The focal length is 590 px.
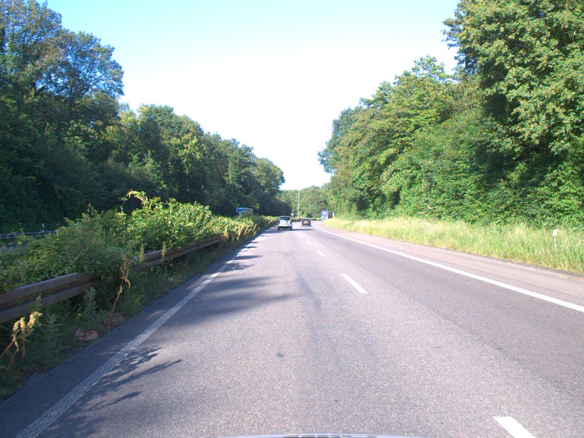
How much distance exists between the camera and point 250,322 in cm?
871

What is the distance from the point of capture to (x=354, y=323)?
8588 mm

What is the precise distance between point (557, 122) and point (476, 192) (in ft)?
36.4

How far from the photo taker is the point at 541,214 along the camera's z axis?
91.0 ft

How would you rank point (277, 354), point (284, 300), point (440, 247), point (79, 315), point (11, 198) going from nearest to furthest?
point (277, 354)
point (79, 315)
point (284, 300)
point (440, 247)
point (11, 198)

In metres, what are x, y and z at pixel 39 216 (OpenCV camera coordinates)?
(-20.08, -0.18, 47.11)

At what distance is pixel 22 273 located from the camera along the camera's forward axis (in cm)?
755

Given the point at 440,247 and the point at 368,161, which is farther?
the point at 368,161

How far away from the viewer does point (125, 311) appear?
9219 mm

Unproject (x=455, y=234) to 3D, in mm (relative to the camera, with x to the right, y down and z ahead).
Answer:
(8542, 796, 30738)

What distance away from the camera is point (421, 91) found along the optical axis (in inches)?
2528

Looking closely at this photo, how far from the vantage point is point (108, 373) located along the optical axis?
230 inches

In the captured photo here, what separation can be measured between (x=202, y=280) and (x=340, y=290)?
3.69 meters

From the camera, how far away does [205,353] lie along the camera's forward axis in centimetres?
672

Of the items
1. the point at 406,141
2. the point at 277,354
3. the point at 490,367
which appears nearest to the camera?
the point at 490,367

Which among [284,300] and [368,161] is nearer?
[284,300]

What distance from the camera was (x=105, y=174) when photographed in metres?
68.7

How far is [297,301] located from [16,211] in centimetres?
3831

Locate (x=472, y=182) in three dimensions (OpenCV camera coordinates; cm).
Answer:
(1133, -221, 3691)

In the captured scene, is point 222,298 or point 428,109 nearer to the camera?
point 222,298

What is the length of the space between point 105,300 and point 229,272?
24.4 ft

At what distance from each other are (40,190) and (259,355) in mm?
46602

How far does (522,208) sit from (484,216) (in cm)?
484
